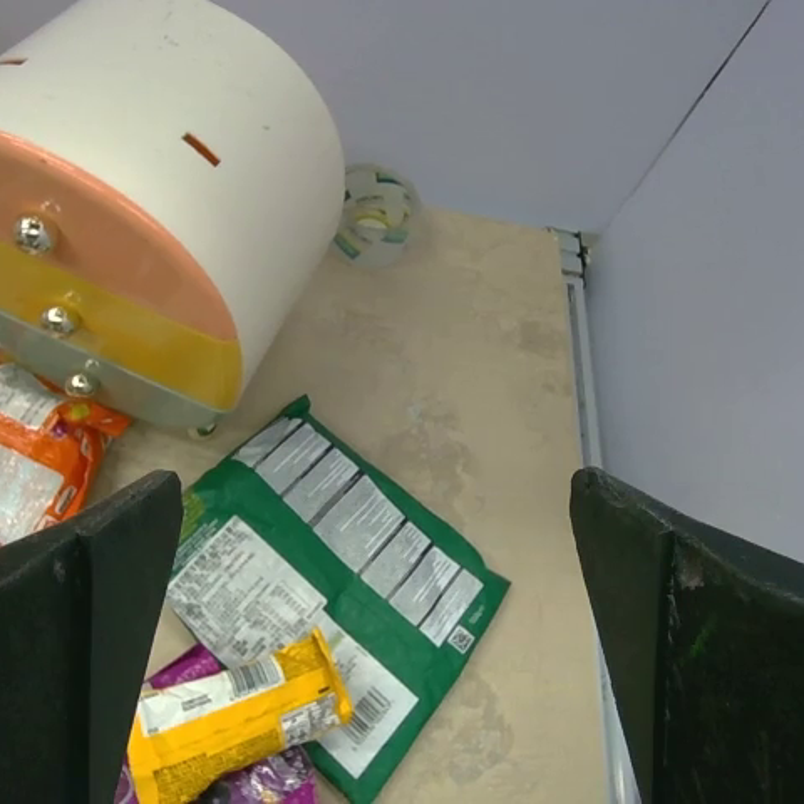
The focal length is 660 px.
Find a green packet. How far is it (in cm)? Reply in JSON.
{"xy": [304, 536], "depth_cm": 47.9}
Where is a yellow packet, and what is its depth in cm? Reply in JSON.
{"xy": [198, 729], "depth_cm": 36.5}
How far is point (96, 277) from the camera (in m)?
0.36
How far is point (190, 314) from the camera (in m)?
0.36
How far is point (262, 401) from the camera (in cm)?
55.5
